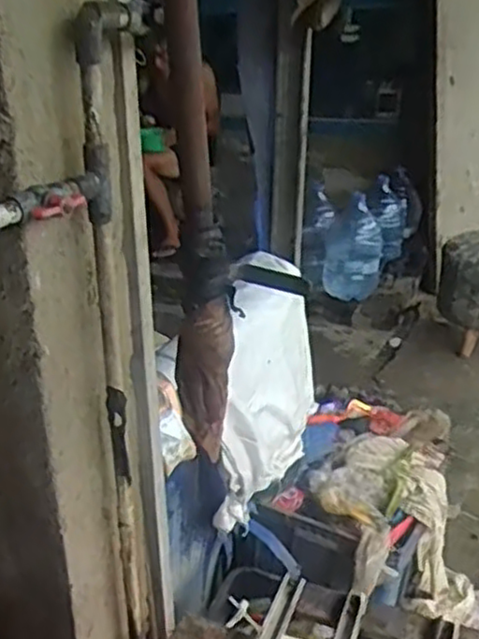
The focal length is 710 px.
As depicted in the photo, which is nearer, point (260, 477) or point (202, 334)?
point (202, 334)

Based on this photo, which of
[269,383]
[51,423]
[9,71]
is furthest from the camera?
[269,383]

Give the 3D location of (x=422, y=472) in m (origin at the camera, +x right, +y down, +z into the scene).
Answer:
(0.462, 0.394, 1.824)

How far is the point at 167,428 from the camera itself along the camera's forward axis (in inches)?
50.67

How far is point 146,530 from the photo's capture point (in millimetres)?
1197

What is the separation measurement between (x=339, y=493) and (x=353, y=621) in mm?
1302

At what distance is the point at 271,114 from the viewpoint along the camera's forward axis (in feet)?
5.903

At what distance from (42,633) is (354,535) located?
893mm

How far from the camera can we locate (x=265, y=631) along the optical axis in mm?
508

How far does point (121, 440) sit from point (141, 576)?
1.127 feet

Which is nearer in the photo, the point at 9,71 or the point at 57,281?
the point at 9,71

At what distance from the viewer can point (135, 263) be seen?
1.036 m

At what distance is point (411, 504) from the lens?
1750 mm

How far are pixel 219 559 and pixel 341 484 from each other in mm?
371

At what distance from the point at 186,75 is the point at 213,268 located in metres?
0.188

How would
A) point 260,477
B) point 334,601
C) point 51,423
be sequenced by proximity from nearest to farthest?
point 334,601
point 51,423
point 260,477

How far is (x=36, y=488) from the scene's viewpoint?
923 millimetres

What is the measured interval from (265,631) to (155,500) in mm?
725

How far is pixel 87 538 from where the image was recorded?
39.79 inches

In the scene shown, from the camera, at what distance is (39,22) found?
2.392 ft

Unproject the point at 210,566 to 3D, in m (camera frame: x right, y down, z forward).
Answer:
(-0.069, 0.609, 1.689)

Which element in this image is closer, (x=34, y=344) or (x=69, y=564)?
(x=34, y=344)

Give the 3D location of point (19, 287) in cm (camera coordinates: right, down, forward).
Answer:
(-24.6, -3.5, 77.5)
